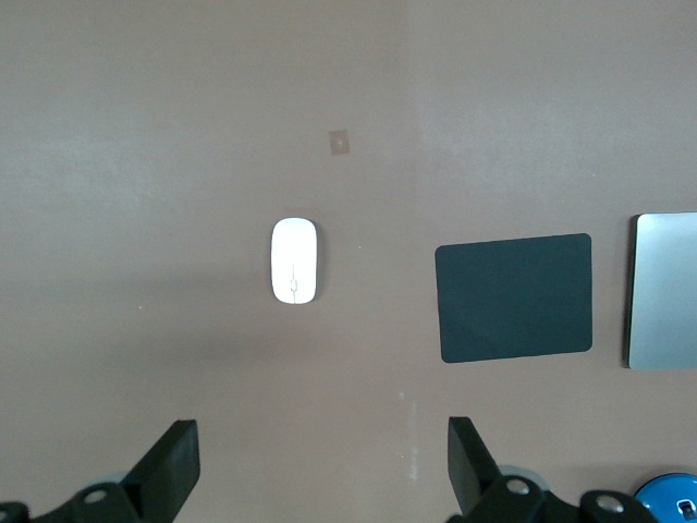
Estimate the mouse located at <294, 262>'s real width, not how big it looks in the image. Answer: 6.1 cm
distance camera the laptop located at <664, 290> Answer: 55.5 cm
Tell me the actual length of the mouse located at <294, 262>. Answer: 11.0 cm
